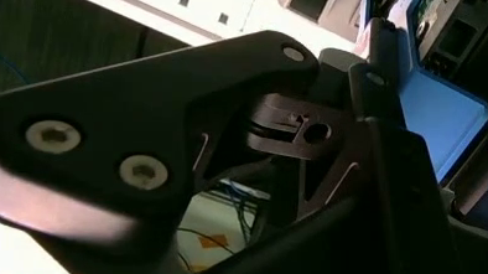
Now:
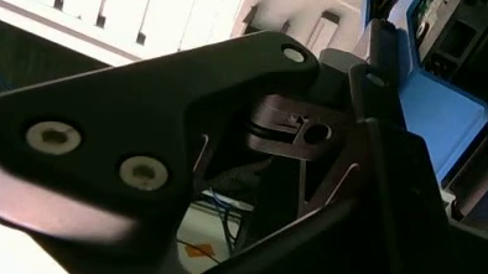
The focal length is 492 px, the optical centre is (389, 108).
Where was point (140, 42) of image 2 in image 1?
[183, 4]
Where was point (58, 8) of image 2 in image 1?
out of view
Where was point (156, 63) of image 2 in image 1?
on the gripper
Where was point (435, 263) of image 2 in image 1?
on the gripper
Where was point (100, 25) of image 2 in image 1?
out of view
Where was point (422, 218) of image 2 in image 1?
on the gripper
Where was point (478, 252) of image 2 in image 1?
on the gripper
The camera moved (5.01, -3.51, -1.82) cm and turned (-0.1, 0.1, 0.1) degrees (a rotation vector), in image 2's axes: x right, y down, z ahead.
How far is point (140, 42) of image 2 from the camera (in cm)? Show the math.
In image 1: (183, 4)
Lens distortion: small
Without the rotation = (183, 4) rotated by (0.1, -0.1, -0.1) degrees = (182, 3)
Shift in x = 182 - 140 = 42 px
Pixels from centre = 182 - 389 = -207 px
Depth = (focal length × move right - pixels from centre × move ahead) / shift = (492 × 5.01 - (-207) × (-1.82)) / 42 = (2464.92 - 376.74) / 42 = 2088.18 / 42 = 49.7 cm
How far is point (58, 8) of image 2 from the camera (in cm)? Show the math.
In image 1: out of view, so can't triangulate
Depth ≈ 47.5 cm
